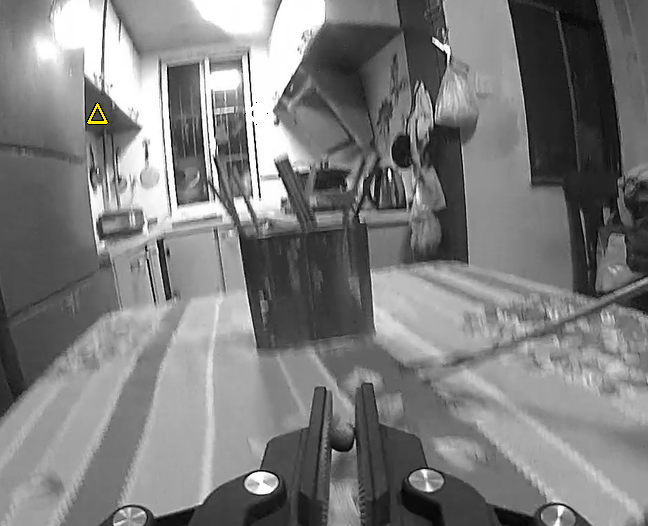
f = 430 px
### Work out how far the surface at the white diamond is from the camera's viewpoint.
348cm

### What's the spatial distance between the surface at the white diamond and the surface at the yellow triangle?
145cm

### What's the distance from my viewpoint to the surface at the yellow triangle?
237cm

